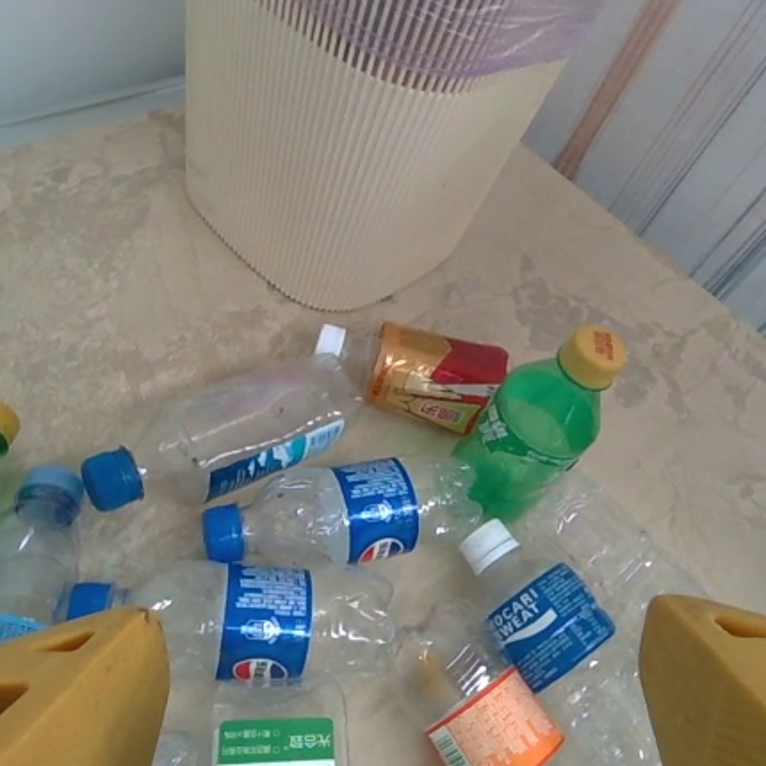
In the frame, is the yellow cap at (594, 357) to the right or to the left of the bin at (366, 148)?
right

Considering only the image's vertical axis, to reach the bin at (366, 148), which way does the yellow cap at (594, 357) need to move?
up

